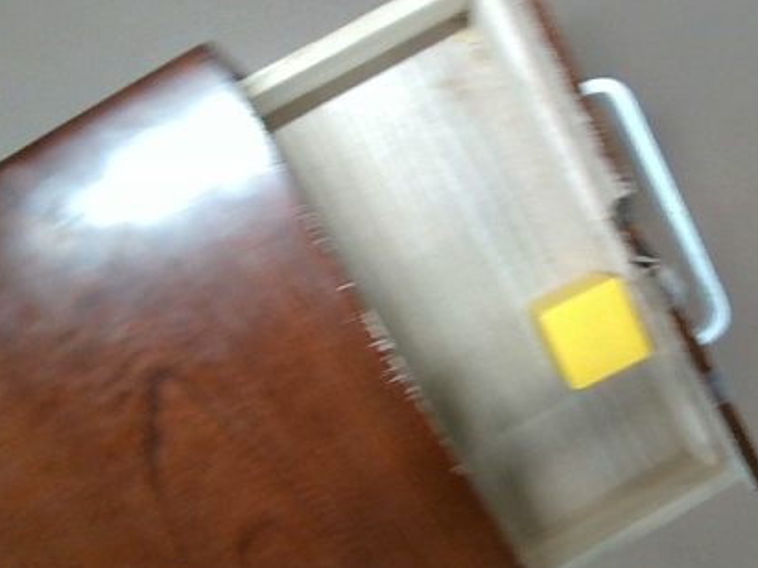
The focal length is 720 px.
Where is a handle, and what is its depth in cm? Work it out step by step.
Location: (718, 312)
Opposite edges: (601, 78), (720, 334)
Size in pixels = √((720 − 601)² + (334 − 78)²) = 282 px
True size ≈ 16.4 cm
Depth = focal length × true size / size in pixels = 720 × 16.4 / 282 = 41.9 cm
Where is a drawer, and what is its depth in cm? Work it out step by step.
Location: (450, 161)
Opposite edges: (377, 9), (636, 535)
Size in pixels = √((636 − 377)² + (535 − 9)²) = 586 px
True size ≈ 32.1 cm
Depth = focal length × true size / size in pixels = 720 × 32.1 / 586 = 39.4 cm
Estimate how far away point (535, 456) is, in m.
0.451
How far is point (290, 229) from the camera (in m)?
0.329
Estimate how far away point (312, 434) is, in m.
0.345
